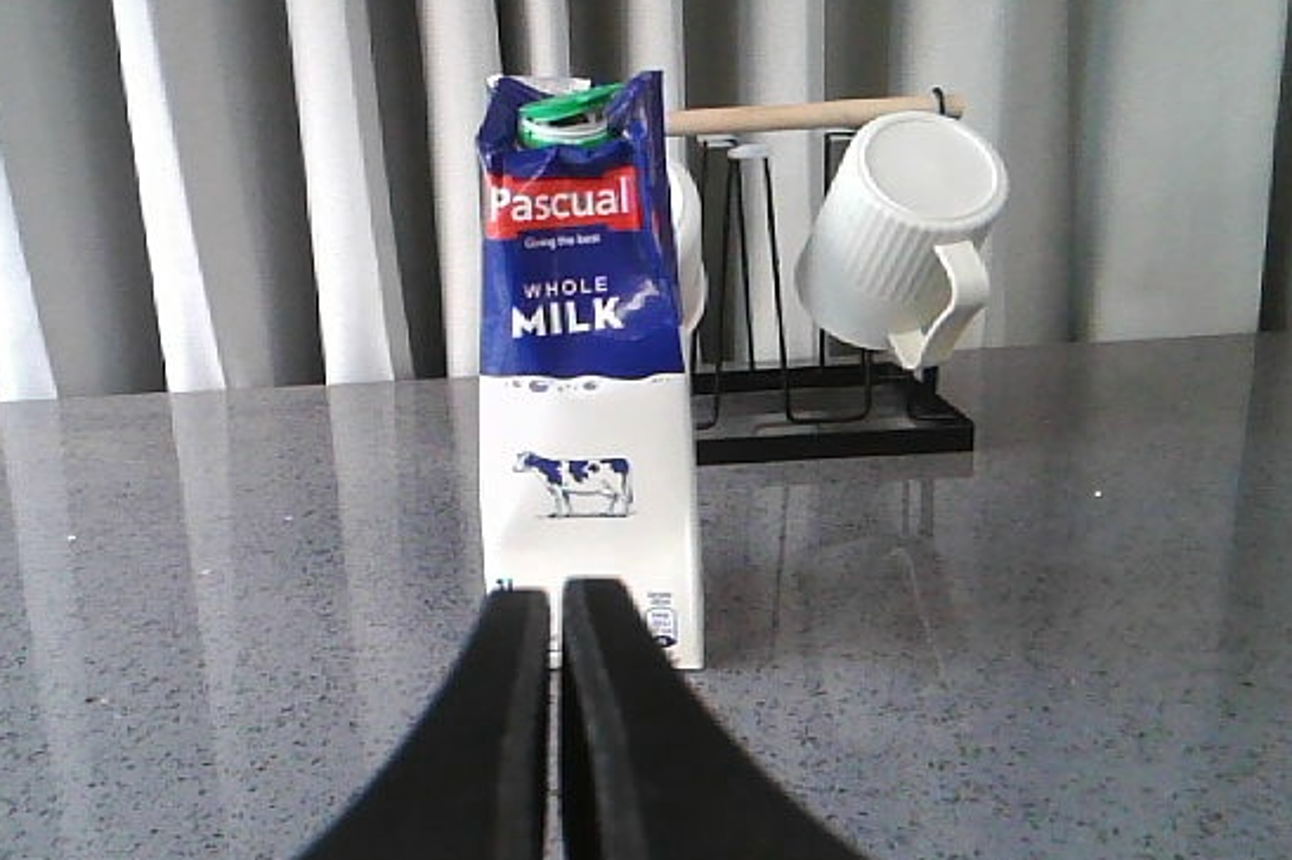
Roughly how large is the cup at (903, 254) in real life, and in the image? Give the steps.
Real size: about 11.8 cm
Edge pixels: (865, 345), (959, 124)
Apparent size = sqrt((959 - 865)^2 + (345 - 124)^2) = 240 px
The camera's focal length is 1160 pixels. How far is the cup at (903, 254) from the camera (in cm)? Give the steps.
Distance from the camera = focal length * real size / apparent size = 1160 * 11.8 / 240 = 57.0 cm
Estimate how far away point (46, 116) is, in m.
0.75
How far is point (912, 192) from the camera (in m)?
0.54
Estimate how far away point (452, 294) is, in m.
0.79
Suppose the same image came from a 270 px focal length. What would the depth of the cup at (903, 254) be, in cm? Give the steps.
Distance from the camera = focal length * real size / apparent size = 270 * 11.8 / 240 = 13.3 cm
